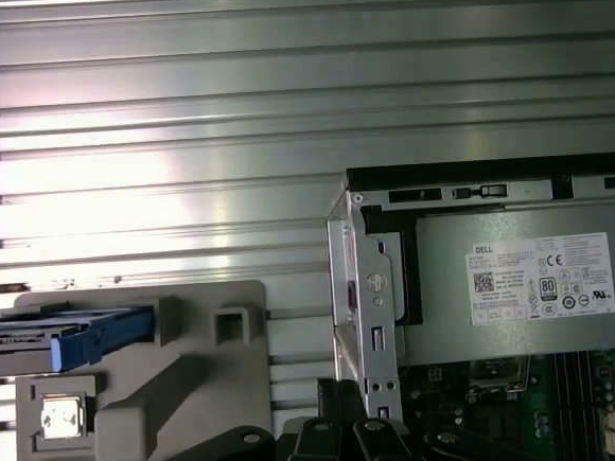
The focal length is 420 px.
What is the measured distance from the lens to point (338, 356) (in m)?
0.335

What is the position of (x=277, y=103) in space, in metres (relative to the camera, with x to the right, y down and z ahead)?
(-0.027, -0.116, 0.385)

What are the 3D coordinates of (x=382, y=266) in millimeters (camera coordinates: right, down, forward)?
(36, 17, 202)

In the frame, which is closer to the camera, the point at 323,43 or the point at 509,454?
the point at 509,454

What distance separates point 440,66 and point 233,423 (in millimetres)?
371

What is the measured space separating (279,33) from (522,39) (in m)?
0.228

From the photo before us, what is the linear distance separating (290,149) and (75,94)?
0.202 m

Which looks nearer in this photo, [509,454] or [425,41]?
[509,454]

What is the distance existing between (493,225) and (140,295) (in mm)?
292

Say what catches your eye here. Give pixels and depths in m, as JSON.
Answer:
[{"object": "grey holder", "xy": [216, 385], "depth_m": 0.360}, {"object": "disk", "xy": [69, 337], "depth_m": 0.211}]

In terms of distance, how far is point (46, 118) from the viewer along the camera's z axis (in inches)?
15.01

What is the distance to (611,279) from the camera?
217mm

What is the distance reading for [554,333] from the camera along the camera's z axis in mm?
215

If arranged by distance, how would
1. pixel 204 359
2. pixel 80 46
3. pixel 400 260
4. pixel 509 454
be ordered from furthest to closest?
pixel 80 46 → pixel 204 359 → pixel 400 260 → pixel 509 454

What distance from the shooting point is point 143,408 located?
0.226 meters

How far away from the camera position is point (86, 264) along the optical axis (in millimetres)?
373

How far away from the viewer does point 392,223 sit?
0.678 ft

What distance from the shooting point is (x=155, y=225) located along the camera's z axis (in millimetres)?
375
